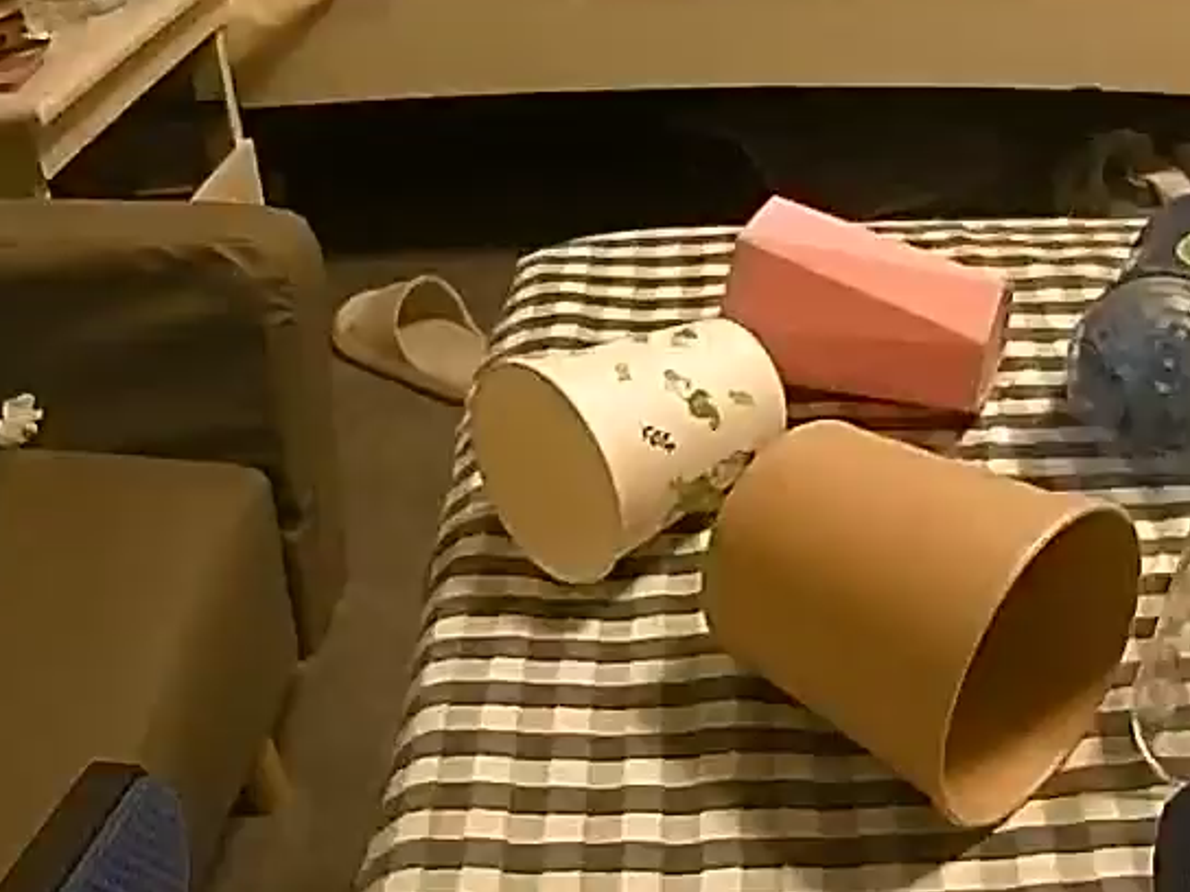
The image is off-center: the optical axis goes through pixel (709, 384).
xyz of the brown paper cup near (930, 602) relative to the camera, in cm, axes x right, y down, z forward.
(6.0, 4.2, 30.5)
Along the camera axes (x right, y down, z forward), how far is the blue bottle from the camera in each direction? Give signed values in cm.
(17.1, -2.1, 43.6)
